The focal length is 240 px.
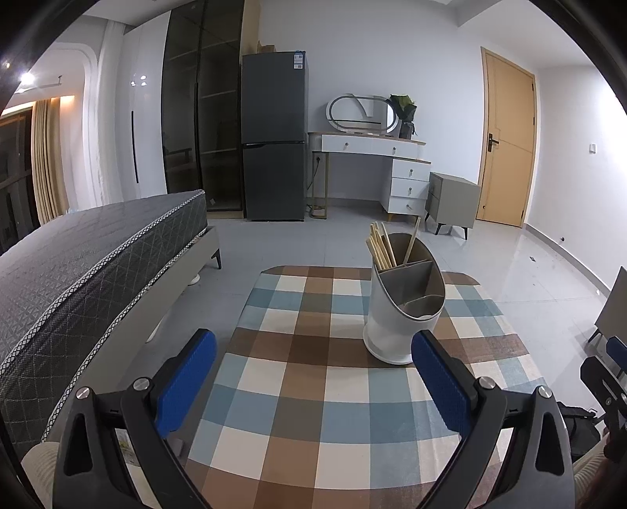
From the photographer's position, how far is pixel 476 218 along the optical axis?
2297 mm

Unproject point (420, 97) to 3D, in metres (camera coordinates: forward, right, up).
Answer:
(1.723, 1.030, 1.629)

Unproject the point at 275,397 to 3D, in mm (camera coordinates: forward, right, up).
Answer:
(296, -51, -179)

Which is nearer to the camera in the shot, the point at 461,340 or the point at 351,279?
the point at 461,340

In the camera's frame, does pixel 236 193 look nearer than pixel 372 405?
No

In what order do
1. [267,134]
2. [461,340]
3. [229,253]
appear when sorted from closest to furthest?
1. [461,340]
2. [229,253]
3. [267,134]

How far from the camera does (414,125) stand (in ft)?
6.156

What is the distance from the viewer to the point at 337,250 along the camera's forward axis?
4.933 feet

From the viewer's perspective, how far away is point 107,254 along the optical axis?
0.491m

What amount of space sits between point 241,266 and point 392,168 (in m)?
1.352

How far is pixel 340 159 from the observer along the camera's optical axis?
7.069 feet

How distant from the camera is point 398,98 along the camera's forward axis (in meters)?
1.640

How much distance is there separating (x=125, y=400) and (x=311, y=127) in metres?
2.354

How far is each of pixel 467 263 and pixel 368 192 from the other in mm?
1265

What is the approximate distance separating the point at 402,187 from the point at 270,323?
1751mm

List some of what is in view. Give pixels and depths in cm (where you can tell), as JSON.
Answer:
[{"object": "checked tablecloth", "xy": [314, 392], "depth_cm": 30.7}, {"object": "grey bed", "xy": [78, 266]}]

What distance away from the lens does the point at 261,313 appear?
452 millimetres

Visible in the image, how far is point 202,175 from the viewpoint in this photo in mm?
1840
